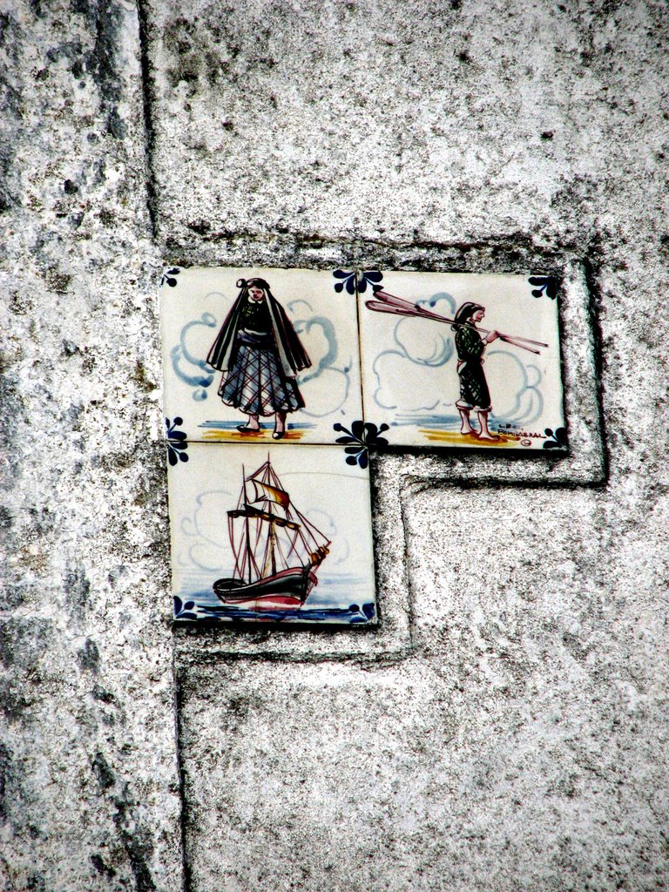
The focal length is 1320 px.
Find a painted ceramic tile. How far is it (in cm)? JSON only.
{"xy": [270, 534], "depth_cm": 91.5}
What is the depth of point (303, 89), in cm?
96.1
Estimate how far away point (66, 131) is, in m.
0.930
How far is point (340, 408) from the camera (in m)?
0.937
